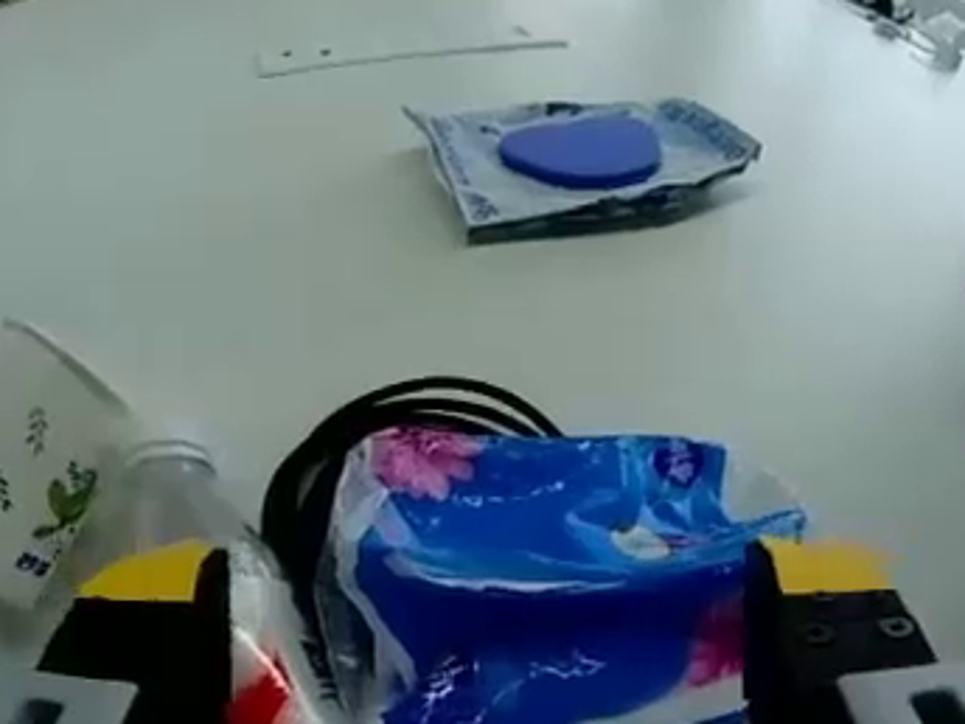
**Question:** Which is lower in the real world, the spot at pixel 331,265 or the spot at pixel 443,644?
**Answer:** The spot at pixel 331,265

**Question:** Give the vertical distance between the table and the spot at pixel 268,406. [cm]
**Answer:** 0.0 centimeters

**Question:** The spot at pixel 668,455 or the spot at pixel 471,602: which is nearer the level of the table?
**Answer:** The spot at pixel 668,455

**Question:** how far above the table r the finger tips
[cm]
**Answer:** 7.1 centimeters

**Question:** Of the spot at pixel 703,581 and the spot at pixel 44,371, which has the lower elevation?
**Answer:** The spot at pixel 703,581

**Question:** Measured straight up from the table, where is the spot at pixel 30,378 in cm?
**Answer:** 6.6 centimeters

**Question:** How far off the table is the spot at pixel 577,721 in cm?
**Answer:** 2.7 centimeters

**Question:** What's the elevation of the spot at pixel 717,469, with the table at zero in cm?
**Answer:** 2.1 centimeters

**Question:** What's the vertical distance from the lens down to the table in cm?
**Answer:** 19.3 centimeters

